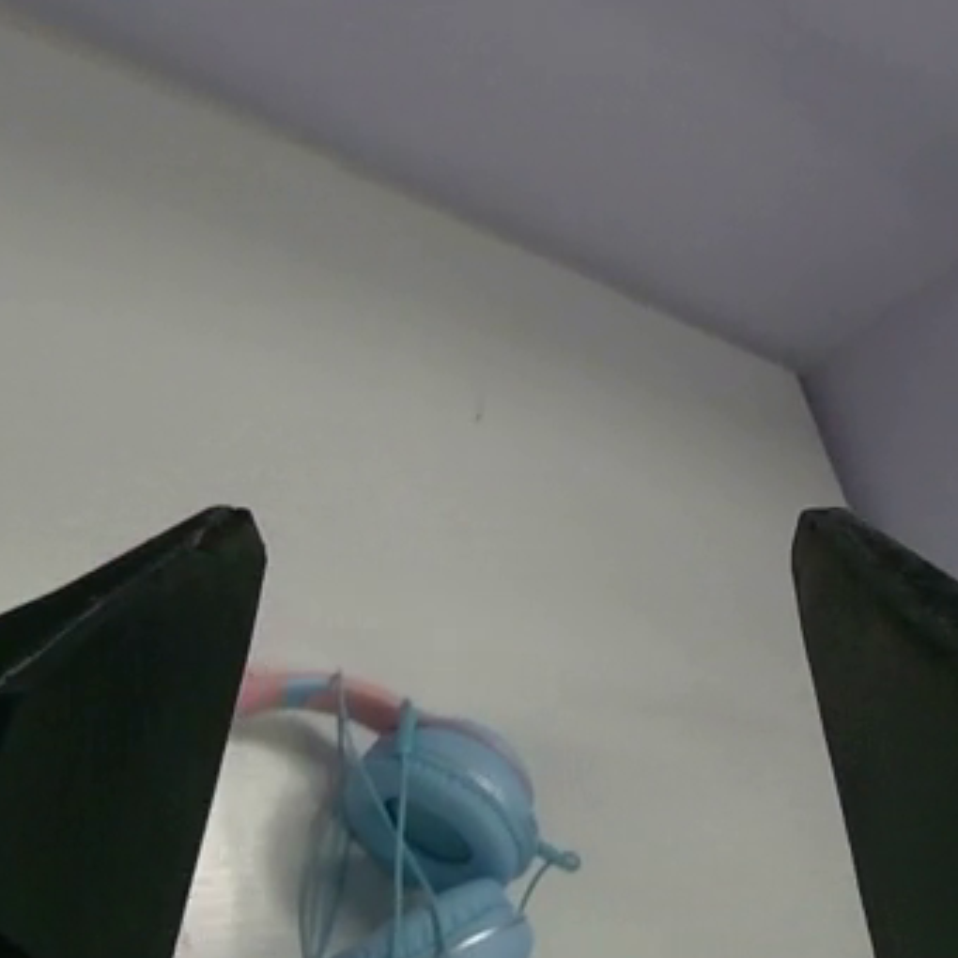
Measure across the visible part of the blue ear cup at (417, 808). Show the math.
Real span ~ 8.2 cm
Edges: (346, 818), (530, 794)
Span in pixels = sqrt((530 - 346)**2 + (818 - 794)**2) = 186 px
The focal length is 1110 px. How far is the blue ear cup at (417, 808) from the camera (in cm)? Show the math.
Distance from the camera = focal length * real span / span in pixels = 1110 * 8.2 / 186 = 48.9 cm
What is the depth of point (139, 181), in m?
0.647
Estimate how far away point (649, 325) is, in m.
0.965
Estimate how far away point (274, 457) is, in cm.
60.0
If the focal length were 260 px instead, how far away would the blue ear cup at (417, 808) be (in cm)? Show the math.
Distance from the camera = focal length * real span / span in pixels = 260 * 8.2 / 186 = 11.5 cm
